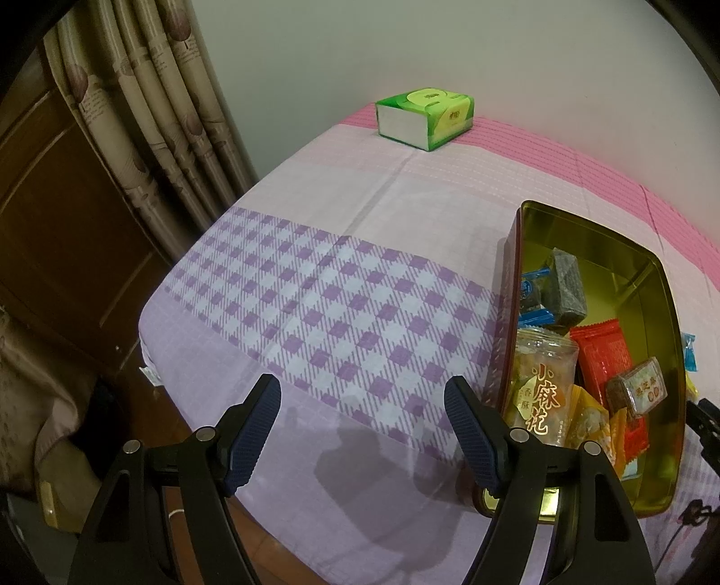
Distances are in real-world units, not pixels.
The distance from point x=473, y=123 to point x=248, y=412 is 0.516 m.
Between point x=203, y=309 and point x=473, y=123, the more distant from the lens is point x=473, y=123.
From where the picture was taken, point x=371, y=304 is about 0.213 m away.
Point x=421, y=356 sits 0.186 m from the camera.
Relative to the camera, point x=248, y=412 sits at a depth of 0.082 m.
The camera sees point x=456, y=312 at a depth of 0.201 m.
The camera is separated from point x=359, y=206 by 0.278 m.
